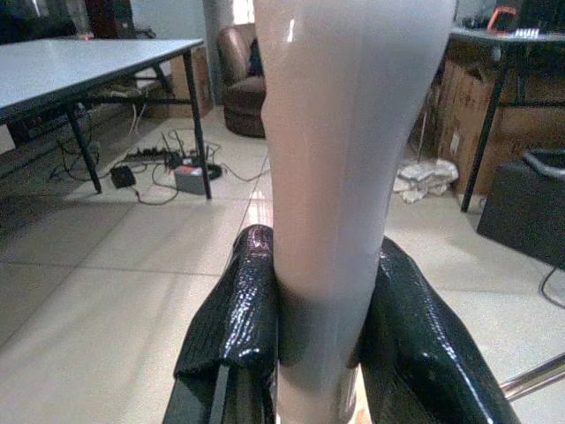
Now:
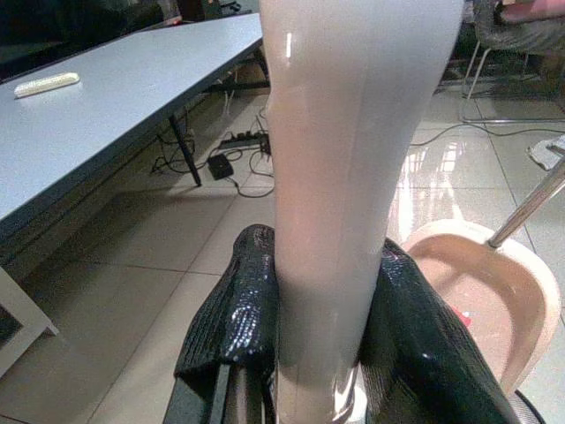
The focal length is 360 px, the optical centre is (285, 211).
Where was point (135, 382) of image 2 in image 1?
[7, 365]
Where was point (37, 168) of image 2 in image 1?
out of view
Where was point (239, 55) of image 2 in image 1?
[136, 68]
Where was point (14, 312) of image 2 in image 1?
out of view
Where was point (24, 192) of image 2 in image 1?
out of view
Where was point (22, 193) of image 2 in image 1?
out of view
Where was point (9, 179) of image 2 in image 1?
out of view
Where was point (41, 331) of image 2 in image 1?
out of view
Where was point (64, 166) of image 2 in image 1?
out of view
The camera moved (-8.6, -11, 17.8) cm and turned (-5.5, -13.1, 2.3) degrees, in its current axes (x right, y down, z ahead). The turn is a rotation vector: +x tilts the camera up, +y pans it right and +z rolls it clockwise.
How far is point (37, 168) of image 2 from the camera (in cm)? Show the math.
Match in image 1: out of view, so can't triangulate
Estimated depth ≈ 42.0 cm
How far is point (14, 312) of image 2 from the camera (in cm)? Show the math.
Match in image 1: out of view, so can't triangulate
Estimated depth ≈ 97.5 cm
